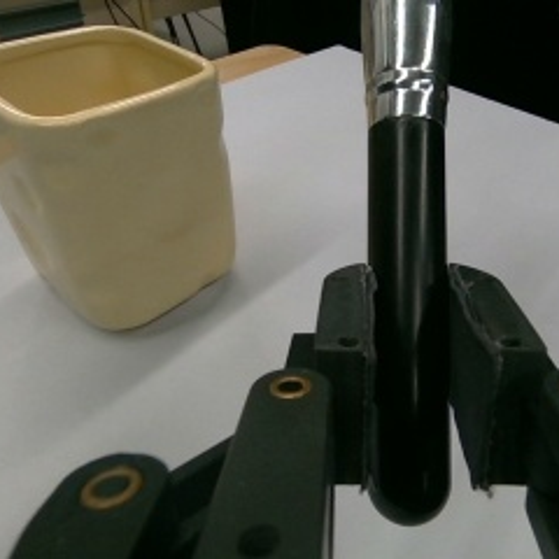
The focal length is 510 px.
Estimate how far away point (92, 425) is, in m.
0.205
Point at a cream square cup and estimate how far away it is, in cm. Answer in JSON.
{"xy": [138, 143], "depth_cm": 18.5}
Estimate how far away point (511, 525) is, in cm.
18.7
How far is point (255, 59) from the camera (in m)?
0.556
